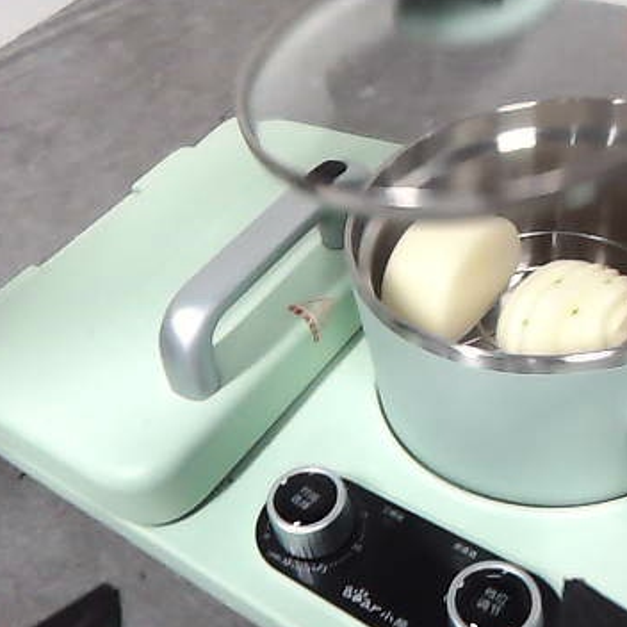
Is the steamer at (554, 410) leftwards compared to the claw? Answer yes or no.
Answer:
no
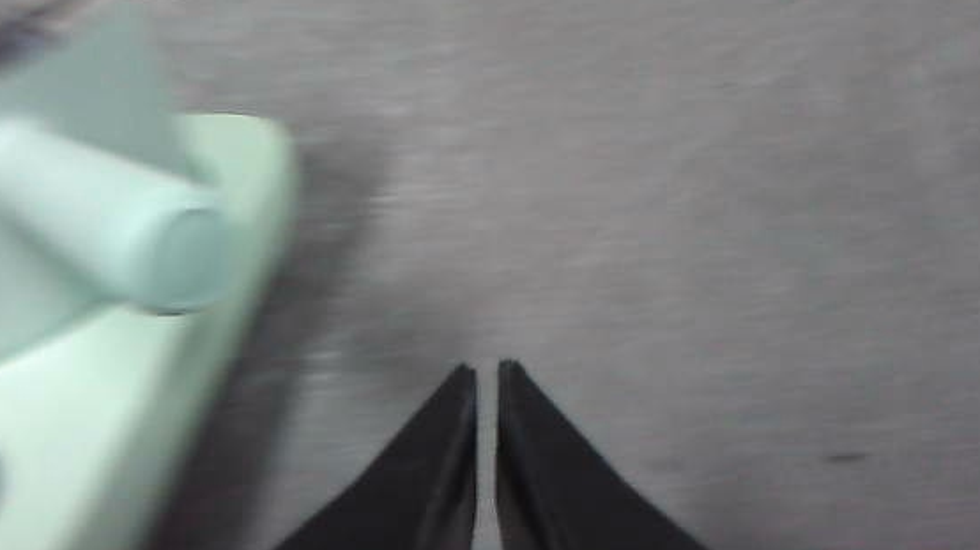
Is the steamer at (29, 165) leftwards compared to the claw? Answer yes or no.
Answer:
yes
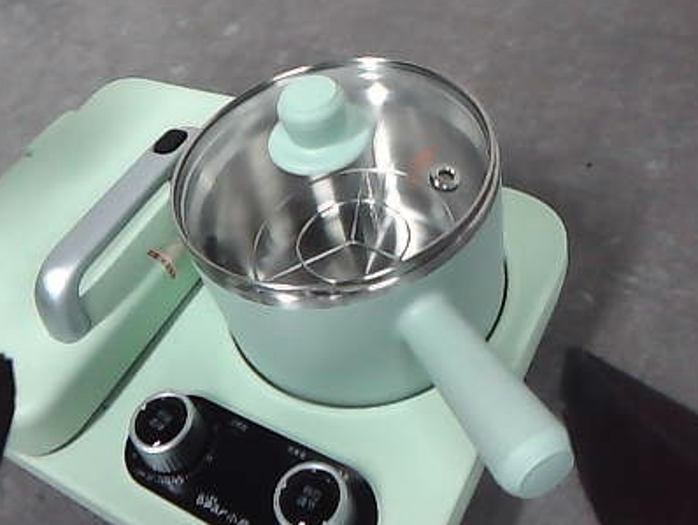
Is the steamer at (346, 236) leftwards compared to the claw? Answer yes or no.
Answer:
no
